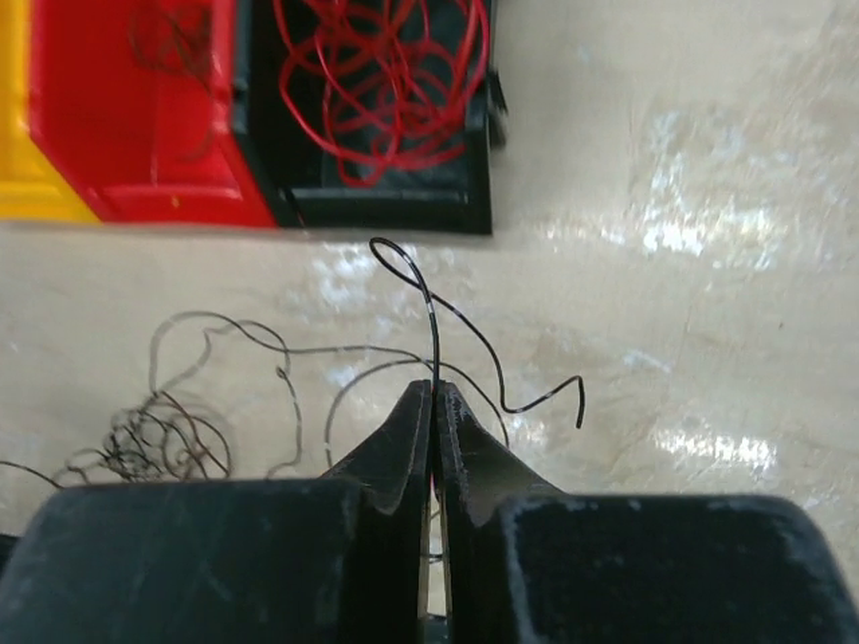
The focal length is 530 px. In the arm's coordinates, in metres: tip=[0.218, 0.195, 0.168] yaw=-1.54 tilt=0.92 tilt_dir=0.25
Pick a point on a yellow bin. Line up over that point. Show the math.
Yellow bin: at (34, 191)
Where the gripper would land: (512, 364)
Error right in the image ≈ -0.280 m
Error up in the image ≈ 0.103 m
Image right, in the arm's axes = (cos(yaw), sin(yaw)) = (cos(-1.54), sin(-1.54)) = (0.031, -1.000)
Image up, in the arm's axes = (-sin(yaw), cos(yaw)) = (1.000, 0.031)
Move = error right * image right + error up * image up = -0.280 * (0.031, -1.000) + 0.103 * (1.000, 0.031) = (0.094, 0.283) m
Target = tip + move = (0.218, 0.195) + (0.094, 0.283) = (0.312, 0.478) m
Length of the move = sqrt(0.094^2 + 0.283^2) = 0.298 m
Lined up before moving (within 0.02 m)? 0.298 >= 0.02, so no
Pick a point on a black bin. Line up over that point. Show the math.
Black bin: at (443, 197)
Where the gripper would land: (512, 364)
Error right in the image ≈ -0.026 m
Error up in the image ≈ 0.083 m
Image right, in the arm's axes = (cos(yaw), sin(yaw)) = (cos(-1.54), sin(-1.54)) = (0.031, -1.000)
Image up, in the arm's axes = (-sin(yaw), cos(yaw)) = (1.000, 0.031)
Move = error right * image right + error up * image up = -0.026 * (0.031, -1.000) + 0.083 * (1.000, 0.031) = (0.082, 0.029) m
Target = tip + move = (0.218, 0.195) + (0.082, 0.029) = (0.300, 0.224) m
Length of the move = sqrt(0.082^2 + 0.029^2) = 0.087 m
Lined up before moving (within 0.02 m)? 0.087 >= 0.02, so no
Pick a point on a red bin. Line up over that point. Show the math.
Red bin: at (129, 74)
Where the gripper would land: (512, 364)
Error right in the image ≈ -0.227 m
Error up in the image ≈ 0.175 m
Image right, in the arm's axes = (cos(yaw), sin(yaw)) = (cos(-1.54), sin(-1.54)) = (0.031, -1.000)
Image up, in the arm's axes = (-sin(yaw), cos(yaw)) = (1.000, 0.031)
Move = error right * image right + error up * image up = -0.227 * (0.031, -1.000) + 0.175 * (1.000, 0.031) = (0.168, 0.232) m
Target = tip + move = (0.218, 0.195) + (0.168, 0.232) = (0.386, 0.427) m
Length of the move = sqrt(0.168^2 + 0.232^2) = 0.286 m
Lined up before moving (within 0.02 m)? 0.286 >= 0.02, so no
